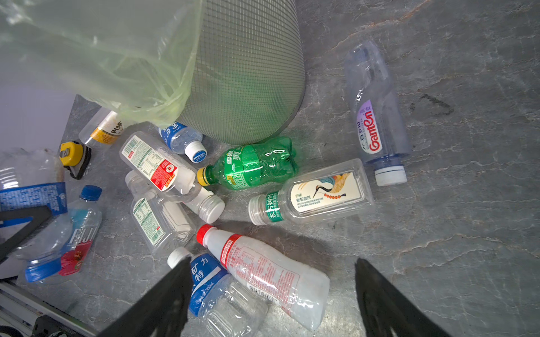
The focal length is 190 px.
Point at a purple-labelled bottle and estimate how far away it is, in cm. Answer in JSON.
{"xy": [372, 97], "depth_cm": 23.9}
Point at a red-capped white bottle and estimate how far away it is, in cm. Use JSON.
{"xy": [295, 286], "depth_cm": 21.3}
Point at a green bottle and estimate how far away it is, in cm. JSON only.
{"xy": [257, 164], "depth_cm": 26.3}
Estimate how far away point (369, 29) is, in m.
0.314
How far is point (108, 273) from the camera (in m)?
0.382
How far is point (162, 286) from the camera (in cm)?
7.7
